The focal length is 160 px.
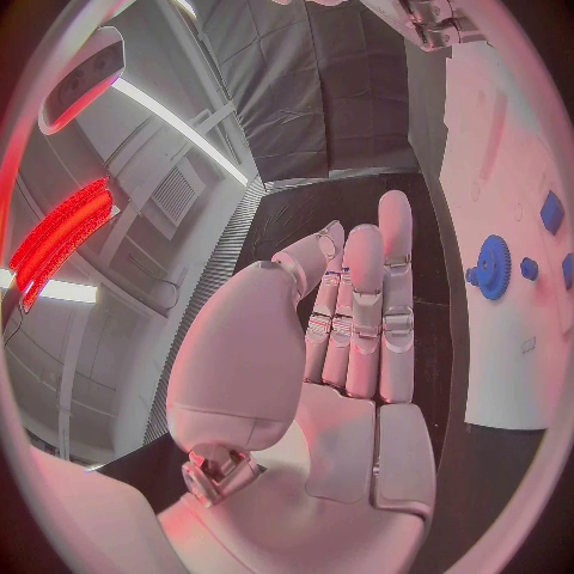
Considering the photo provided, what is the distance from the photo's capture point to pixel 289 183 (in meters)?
1.474

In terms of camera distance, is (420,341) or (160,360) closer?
(420,341)

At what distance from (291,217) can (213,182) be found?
1.481m

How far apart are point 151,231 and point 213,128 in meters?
1.735

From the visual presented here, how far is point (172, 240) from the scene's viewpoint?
1573 millimetres

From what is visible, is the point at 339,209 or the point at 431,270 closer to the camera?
the point at 431,270

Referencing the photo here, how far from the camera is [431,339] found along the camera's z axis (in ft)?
1.844

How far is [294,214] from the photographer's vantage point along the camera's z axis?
1215 mm

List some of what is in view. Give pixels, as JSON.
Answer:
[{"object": "gear", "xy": [492, 264]}]

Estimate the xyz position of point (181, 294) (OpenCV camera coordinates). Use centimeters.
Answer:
(-107.3, 5.3, 139.7)

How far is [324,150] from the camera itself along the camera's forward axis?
1.092 m

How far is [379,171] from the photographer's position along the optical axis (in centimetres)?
103.0

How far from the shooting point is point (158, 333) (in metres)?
1.282

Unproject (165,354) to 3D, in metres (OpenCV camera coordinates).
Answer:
(-1.160, 0.497, 1.211)

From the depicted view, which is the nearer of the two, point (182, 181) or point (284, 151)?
point (284, 151)

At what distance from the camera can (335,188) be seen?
1.155 m

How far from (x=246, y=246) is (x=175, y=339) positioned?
95.3 cm

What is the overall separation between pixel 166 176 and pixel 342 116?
1.928m
